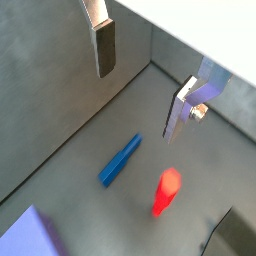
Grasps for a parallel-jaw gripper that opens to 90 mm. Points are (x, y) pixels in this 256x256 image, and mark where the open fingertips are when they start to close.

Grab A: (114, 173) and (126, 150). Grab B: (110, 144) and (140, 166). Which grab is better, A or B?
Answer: B

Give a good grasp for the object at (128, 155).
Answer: [[114, 151], [129, 170]]

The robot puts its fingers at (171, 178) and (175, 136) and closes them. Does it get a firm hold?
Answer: No

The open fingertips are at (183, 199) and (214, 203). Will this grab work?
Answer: No

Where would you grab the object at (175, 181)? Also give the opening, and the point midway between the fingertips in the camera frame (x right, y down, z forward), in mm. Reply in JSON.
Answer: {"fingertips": [[150, 179], [179, 206]], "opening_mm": 44, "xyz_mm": [52, 63, 207]}

